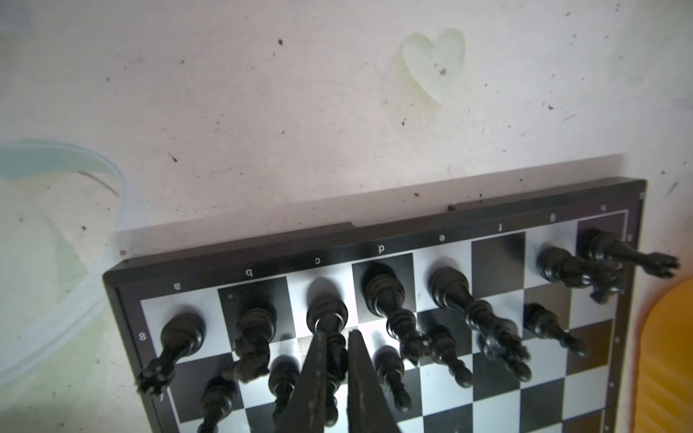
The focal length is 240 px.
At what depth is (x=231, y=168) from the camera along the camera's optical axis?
12.0 centimetres

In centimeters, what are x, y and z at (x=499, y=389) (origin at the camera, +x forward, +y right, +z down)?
(14.6, 9.7, 10.1)

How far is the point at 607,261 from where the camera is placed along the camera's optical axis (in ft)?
0.428

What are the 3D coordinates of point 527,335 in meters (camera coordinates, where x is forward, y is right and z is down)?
(0.143, 0.111, 0.070)

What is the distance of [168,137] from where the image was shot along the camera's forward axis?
11.4 cm

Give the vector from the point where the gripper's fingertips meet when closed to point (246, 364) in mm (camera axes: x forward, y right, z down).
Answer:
(-3, -33, 3)

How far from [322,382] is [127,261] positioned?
107 mm

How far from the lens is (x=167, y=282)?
0.357 feet

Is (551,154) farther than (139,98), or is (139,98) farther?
(551,154)

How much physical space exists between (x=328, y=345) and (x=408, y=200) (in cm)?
8.0

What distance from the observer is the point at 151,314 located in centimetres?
11.0

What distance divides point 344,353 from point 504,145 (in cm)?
13.2

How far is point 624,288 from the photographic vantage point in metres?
0.105

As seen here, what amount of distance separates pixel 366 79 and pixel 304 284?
99 millimetres

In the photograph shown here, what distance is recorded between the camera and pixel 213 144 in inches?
4.61

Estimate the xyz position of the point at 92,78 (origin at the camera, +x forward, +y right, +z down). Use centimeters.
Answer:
(10.6, -10.7, -5.3)

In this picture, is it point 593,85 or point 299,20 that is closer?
point 299,20

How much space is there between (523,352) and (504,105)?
0.375ft

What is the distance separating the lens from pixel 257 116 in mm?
118

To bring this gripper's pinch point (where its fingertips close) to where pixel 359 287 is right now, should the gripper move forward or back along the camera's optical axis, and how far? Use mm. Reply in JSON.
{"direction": "forward", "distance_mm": 28}

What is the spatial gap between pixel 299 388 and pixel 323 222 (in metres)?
0.074

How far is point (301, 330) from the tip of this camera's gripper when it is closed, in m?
0.033

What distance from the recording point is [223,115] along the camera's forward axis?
11.6 cm

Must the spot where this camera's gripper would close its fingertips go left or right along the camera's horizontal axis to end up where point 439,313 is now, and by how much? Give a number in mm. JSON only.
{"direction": "right", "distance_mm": 55}
